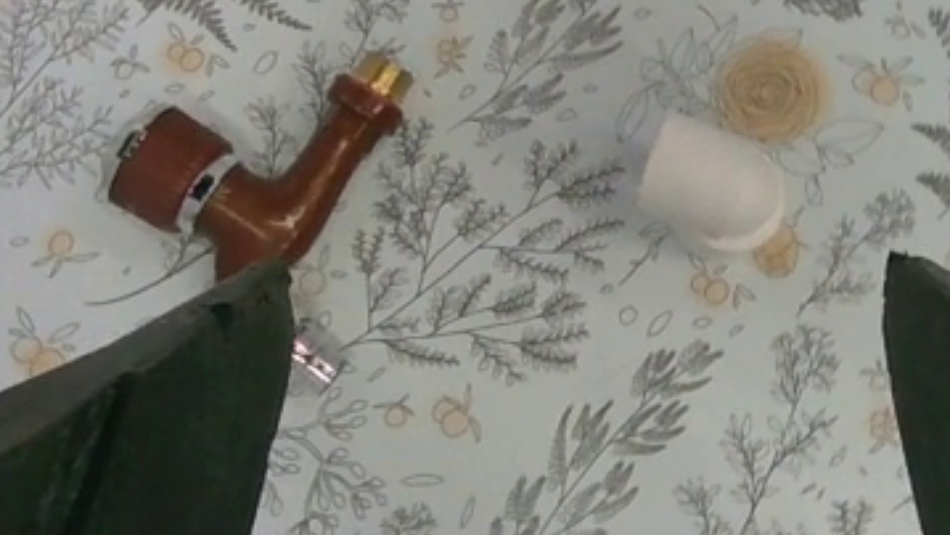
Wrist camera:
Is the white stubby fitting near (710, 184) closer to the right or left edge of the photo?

Right.

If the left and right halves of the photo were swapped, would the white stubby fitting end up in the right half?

No.

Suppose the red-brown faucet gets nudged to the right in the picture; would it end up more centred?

Yes.

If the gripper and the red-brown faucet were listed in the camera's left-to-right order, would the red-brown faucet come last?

No.

